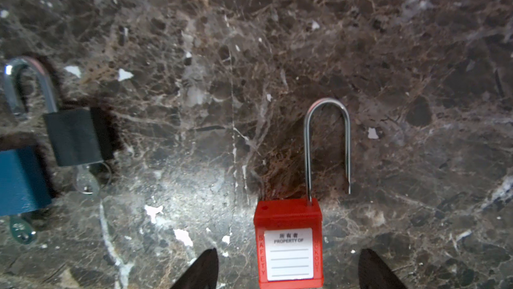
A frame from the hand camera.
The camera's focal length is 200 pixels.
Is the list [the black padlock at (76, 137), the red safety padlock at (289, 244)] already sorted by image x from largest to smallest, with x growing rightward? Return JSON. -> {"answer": "no"}
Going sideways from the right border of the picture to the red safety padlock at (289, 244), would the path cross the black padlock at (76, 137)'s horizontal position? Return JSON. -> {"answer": "no"}
